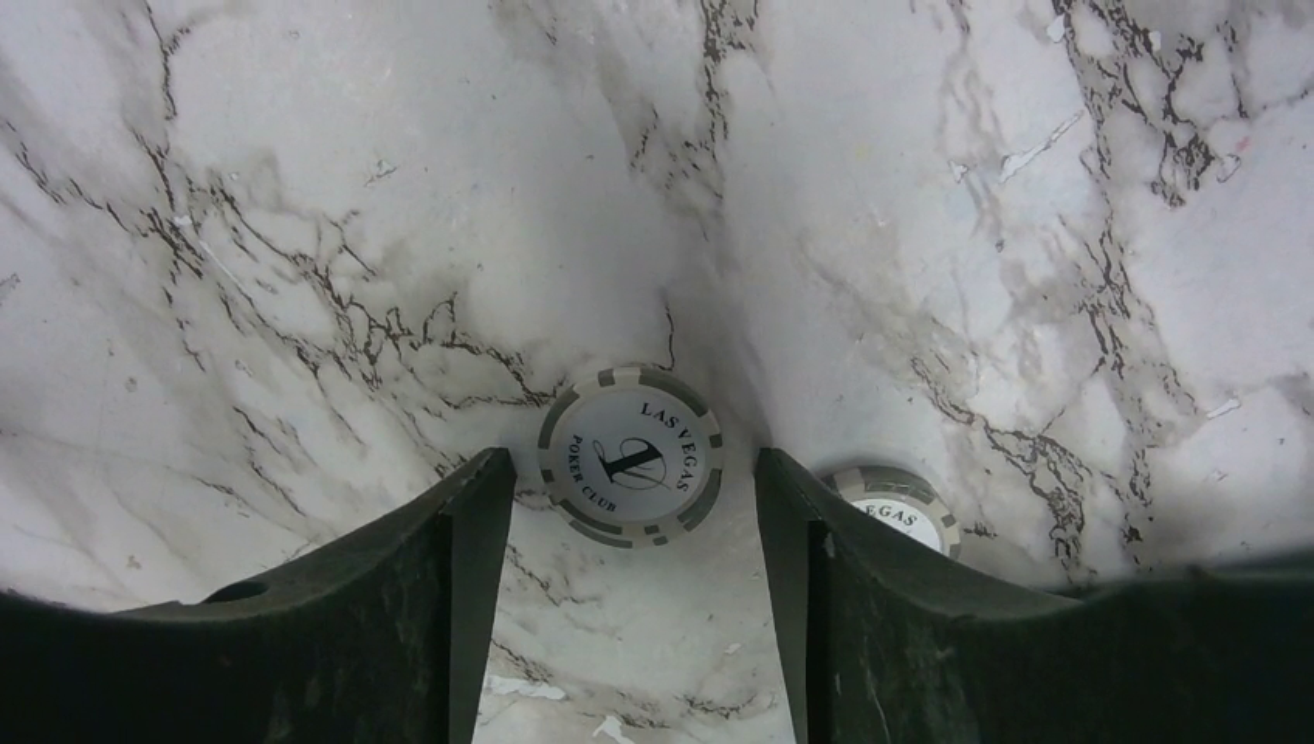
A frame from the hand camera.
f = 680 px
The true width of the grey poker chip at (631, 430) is 0.04 m.
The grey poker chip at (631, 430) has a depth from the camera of 0.15 m.
